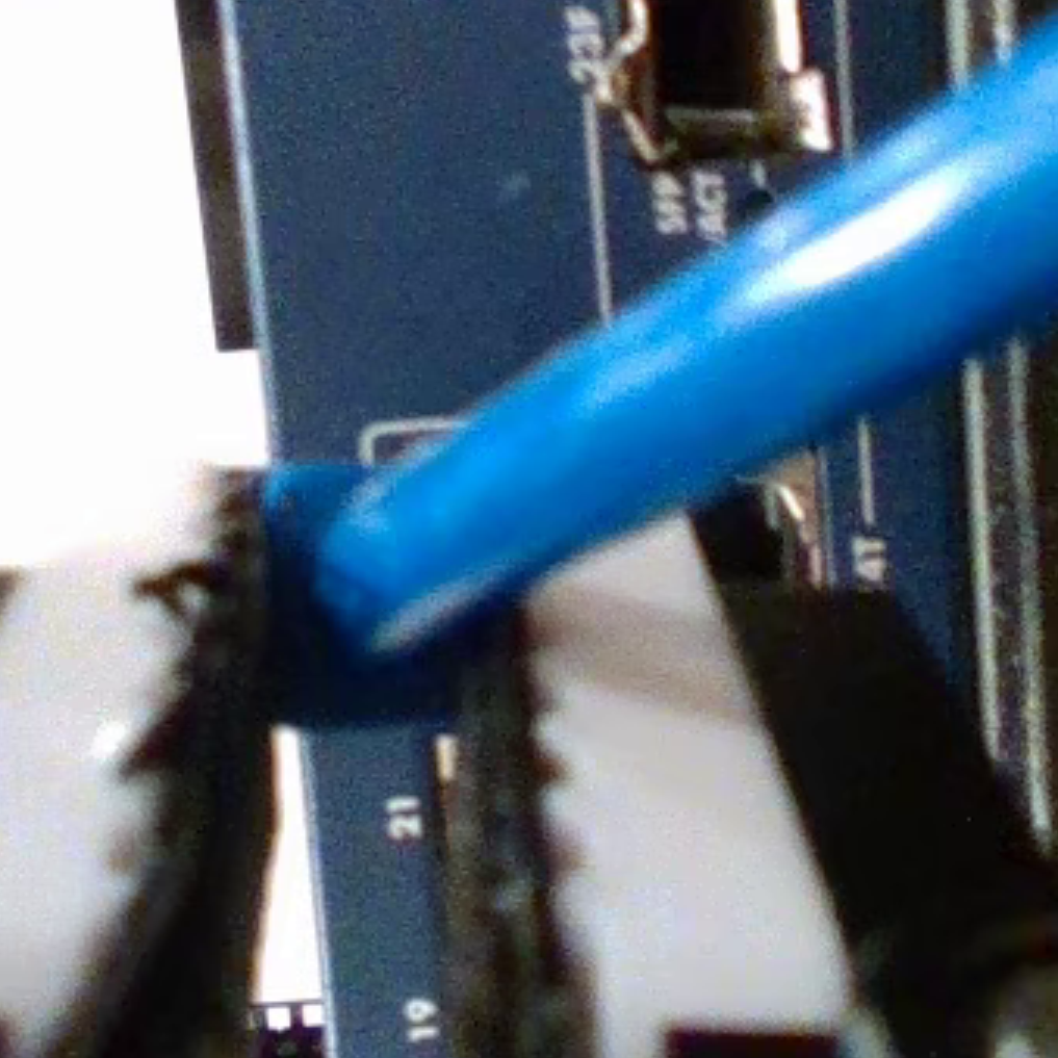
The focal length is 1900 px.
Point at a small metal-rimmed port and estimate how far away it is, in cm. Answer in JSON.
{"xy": [703, 73], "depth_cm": 11.7}
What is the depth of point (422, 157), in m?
0.117
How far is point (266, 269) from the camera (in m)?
0.119
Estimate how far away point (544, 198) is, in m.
0.118
